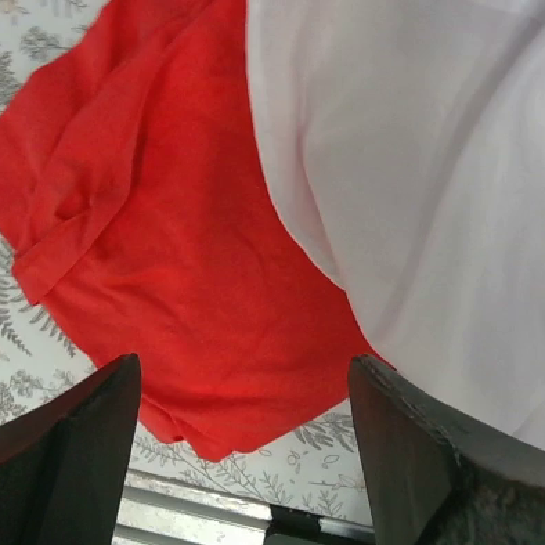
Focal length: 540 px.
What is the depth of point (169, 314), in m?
0.293
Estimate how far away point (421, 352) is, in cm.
23.5
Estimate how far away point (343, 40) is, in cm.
22.8
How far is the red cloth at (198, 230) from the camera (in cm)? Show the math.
Actual size ≈ 23.9 cm
Edges: (85, 37), (309, 419)
Size in pixels = √((309 - 85)² + (419 - 37)²) = 443 px
Distance = focal length · actual size / size in pixels = 540 · 23.9 / 443 = 29.1 cm
